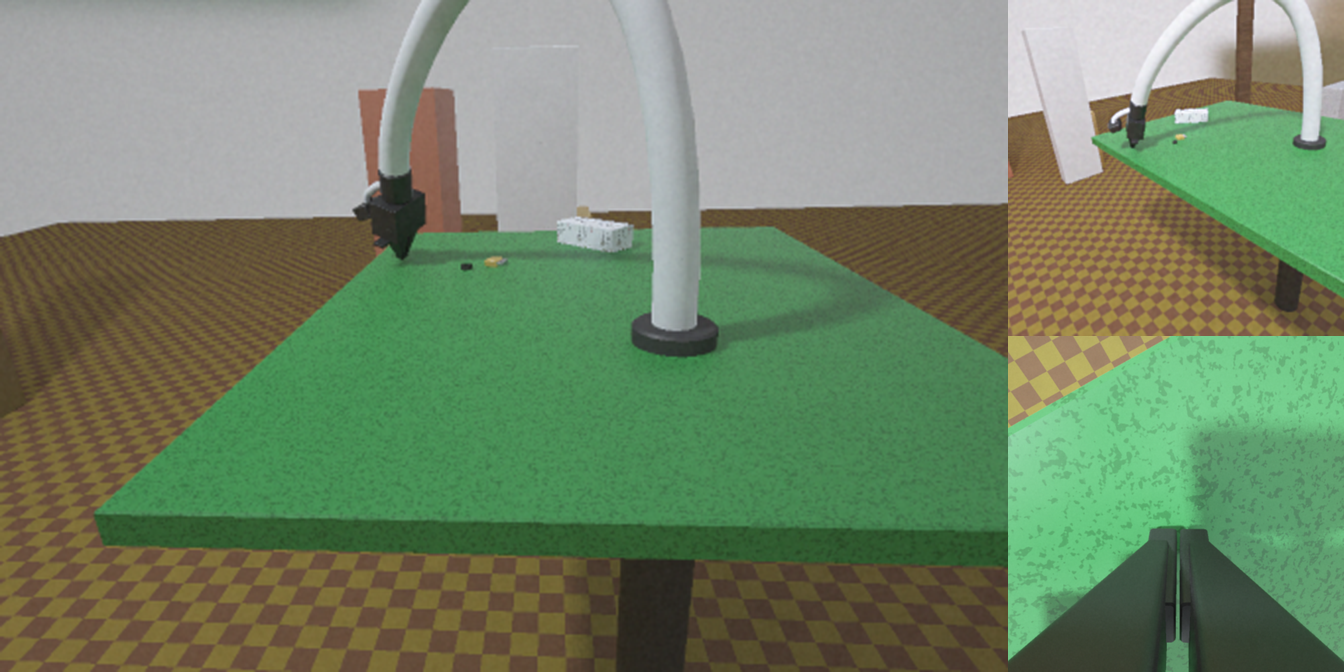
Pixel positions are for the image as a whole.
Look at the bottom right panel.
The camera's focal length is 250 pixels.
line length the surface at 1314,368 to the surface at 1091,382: 3 inches.
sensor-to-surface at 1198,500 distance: 3 inches.
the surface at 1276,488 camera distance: 3 inches.
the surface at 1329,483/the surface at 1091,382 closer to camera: The surface at 1091,382.
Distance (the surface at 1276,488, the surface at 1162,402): 2 inches.
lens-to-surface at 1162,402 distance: 3 inches.
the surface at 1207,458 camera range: 3 inches.
